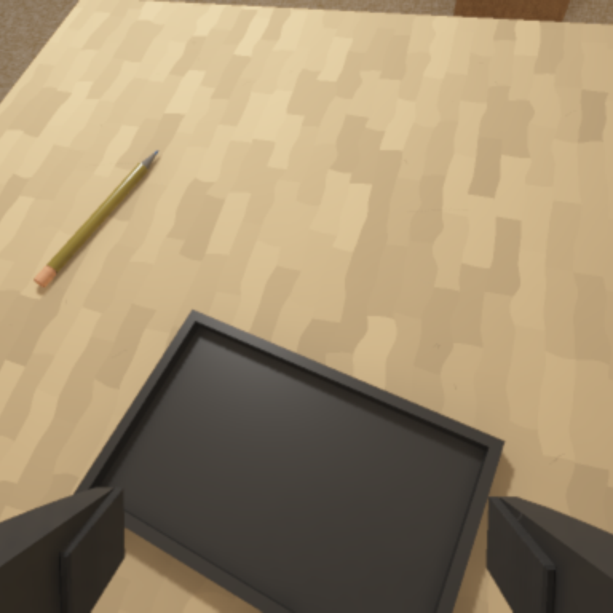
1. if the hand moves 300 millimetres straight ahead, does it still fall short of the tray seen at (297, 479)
no
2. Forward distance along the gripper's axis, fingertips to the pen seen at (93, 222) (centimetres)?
about 24.5 centimetres
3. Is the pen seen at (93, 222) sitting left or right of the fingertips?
left
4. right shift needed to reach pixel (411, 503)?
yes
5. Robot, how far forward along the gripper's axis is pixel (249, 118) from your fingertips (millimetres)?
about 297 millimetres
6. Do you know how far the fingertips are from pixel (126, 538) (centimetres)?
about 18.8 centimetres
